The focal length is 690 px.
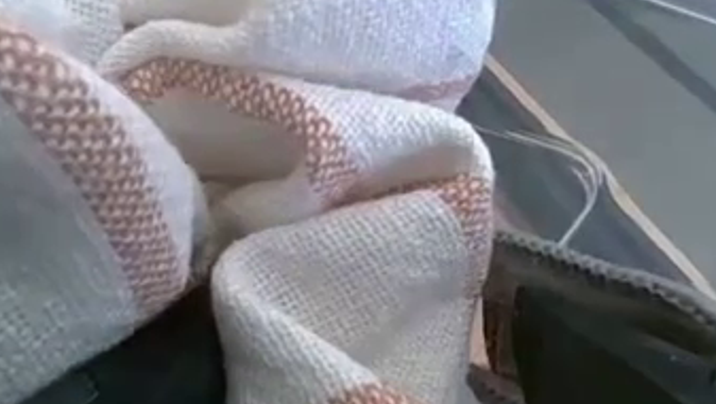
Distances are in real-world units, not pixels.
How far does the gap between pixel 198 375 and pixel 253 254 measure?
16mm

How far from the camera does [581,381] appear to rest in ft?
0.289

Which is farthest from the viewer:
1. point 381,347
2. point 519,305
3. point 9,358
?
point 519,305

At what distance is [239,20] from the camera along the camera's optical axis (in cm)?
8.8

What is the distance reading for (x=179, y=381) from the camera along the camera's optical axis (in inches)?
2.93

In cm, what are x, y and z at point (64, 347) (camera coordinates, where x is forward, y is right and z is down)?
(7.1, -3.1, 1.5)

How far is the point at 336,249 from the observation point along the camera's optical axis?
8.4cm

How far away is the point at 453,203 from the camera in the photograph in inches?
3.58

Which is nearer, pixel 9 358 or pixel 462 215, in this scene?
pixel 9 358

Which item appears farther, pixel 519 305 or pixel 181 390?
pixel 519 305

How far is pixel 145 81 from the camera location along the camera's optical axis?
88 millimetres

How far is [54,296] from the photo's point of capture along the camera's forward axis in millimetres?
69

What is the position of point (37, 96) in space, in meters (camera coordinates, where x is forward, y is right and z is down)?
(0.061, -0.030, -0.010)

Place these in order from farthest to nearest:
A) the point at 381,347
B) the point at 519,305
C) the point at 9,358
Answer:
the point at 519,305, the point at 381,347, the point at 9,358

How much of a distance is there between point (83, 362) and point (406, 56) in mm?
58

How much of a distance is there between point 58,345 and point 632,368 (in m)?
0.062

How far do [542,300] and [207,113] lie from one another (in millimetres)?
54

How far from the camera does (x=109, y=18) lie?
9.6cm

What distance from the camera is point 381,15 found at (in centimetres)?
9.2

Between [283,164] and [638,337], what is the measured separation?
0.159 ft

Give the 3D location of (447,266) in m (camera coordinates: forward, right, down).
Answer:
(0.090, 0.011, 0.008)

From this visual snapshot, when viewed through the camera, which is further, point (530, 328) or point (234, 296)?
point (530, 328)

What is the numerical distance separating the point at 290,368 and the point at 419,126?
36 mm
